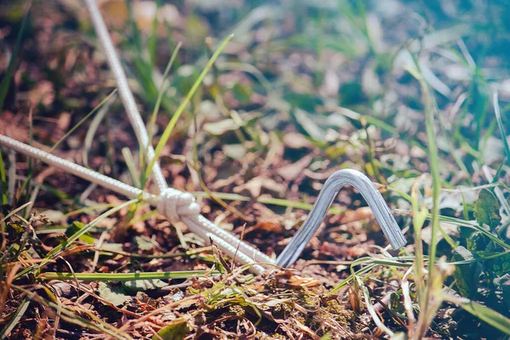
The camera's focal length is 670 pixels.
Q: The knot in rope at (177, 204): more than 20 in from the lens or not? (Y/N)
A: N
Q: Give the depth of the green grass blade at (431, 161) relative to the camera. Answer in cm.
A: 21.4 cm
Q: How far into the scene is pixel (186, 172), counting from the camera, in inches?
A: 13.3 in
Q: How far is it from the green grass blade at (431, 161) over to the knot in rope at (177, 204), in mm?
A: 105 mm
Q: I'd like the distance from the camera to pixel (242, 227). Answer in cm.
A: 29.3 cm
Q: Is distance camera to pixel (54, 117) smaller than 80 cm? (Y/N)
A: Y
